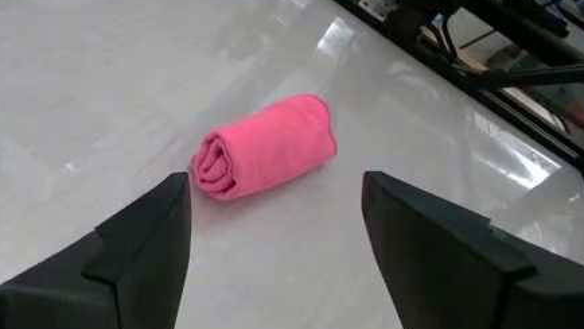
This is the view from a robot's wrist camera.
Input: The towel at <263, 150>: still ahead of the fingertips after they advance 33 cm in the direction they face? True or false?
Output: False.
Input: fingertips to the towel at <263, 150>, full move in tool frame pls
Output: Right 1.0 cm / down 7.8 cm / forward 20.9 cm.
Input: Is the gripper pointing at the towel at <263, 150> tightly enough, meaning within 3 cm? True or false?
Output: False.
